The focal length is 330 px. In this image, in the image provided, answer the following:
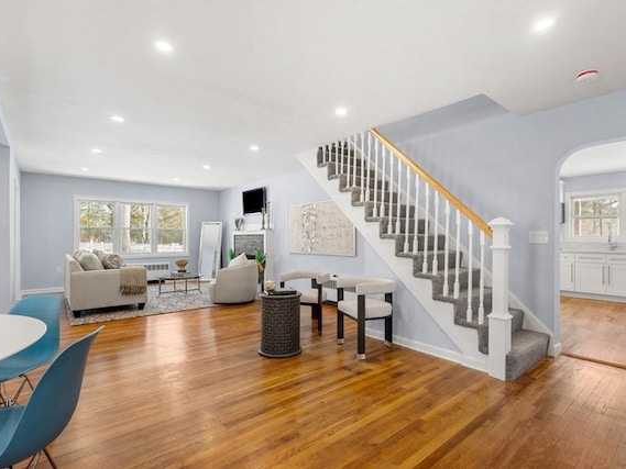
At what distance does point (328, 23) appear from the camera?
79.4 inches

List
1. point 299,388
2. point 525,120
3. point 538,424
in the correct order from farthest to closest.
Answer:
1. point 525,120
2. point 299,388
3. point 538,424

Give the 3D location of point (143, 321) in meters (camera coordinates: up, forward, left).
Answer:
(-1.24, 4.78, 2.40)

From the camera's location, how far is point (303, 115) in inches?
139

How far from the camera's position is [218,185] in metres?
8.73

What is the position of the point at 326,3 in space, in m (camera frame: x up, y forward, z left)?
(1.30, 1.84, -0.08)

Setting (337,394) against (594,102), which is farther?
(594,102)

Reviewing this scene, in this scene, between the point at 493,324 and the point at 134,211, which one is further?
the point at 134,211

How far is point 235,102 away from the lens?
3.27m

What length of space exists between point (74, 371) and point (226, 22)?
201 centimetres

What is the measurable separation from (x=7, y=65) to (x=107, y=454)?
2923 mm

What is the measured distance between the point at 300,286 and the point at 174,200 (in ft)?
15.4

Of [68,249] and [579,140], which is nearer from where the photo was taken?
[579,140]

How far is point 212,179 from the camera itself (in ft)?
26.0

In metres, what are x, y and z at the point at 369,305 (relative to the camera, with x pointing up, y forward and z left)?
(-0.74, 3.40, -0.59)

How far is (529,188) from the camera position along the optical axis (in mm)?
3338

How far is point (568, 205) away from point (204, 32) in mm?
7390

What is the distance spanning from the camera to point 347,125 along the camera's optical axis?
3799mm

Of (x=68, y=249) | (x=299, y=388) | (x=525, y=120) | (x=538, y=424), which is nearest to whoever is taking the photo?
(x=538, y=424)

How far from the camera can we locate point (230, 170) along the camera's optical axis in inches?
268

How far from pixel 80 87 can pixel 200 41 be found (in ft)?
5.05

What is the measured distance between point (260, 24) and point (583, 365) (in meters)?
3.89

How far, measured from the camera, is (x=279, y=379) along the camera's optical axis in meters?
2.76
